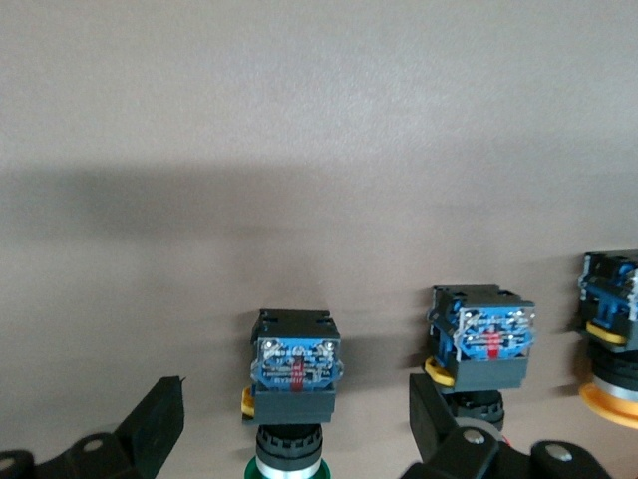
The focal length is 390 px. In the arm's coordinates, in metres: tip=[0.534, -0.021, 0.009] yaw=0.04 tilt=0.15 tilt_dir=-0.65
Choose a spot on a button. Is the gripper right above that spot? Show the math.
Button: at (289, 400)
Going straight down, the gripper lands at: (295, 381)
Offset right in the picture: about -0.003 m
Offset up in the picture: about -0.001 m
Picture right, in the arm's axes = (cos(yaw), sin(yaw)) = (cos(0.04), sin(0.04)) = (0.999, 0.040)
Picture up, in the arm's axes = (-sin(yaw), cos(yaw)) = (-0.040, 0.999)
Move = offset right * picture right + offset up * picture up = -0.003 * (0.999, 0.040) + (-0.001) * (-0.040, 0.999) = (-0.003, -0.001) m
New position = tip + move = (0.534, -0.021) + (-0.003, -0.001) = (0.531, -0.022) m
Length of the move = sqrt((-0.003)^2 + (-0.001)^2) = 0.003 m
Lined up (within 0.02 m)? 0.003 < 0.02, so yes
